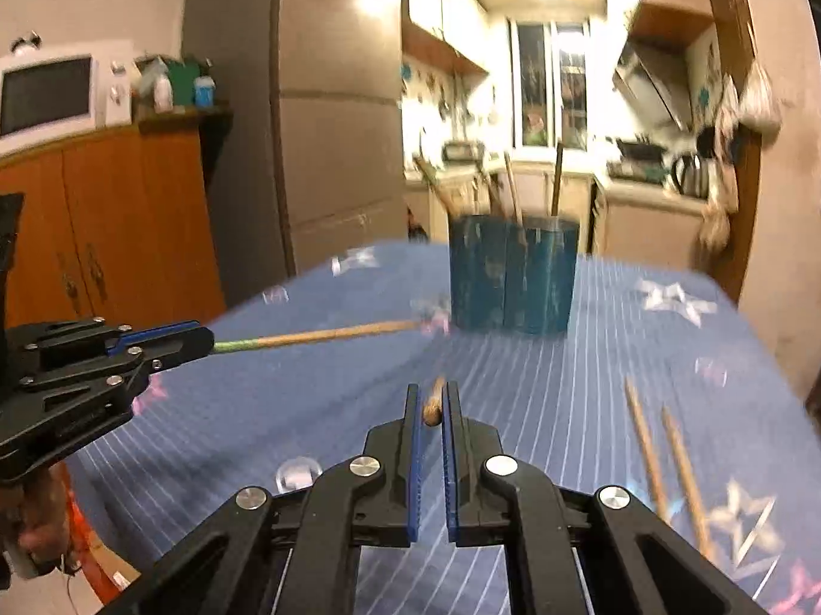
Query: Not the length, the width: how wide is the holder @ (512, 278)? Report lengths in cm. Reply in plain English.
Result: The width across the holder @ (512, 278) works out to 14.5 centimeters.
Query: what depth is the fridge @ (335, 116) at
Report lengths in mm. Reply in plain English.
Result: In this image, the depth of the fridge @ (335, 116) is roughly 915 millimeters.
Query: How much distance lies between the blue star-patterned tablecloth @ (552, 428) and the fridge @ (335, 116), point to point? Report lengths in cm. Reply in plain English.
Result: The Euclidean distance from the blue star-patterned tablecloth @ (552, 428) to the fridge @ (335, 116) measures 94.8 centimeters.
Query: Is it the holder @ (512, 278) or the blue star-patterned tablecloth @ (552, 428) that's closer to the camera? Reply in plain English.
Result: Comparing how far the holder @ (512, 278) and the blue star-patterned tablecloth @ (552, 428) are from the camera, the nearer is the blue star-patterned tablecloth.
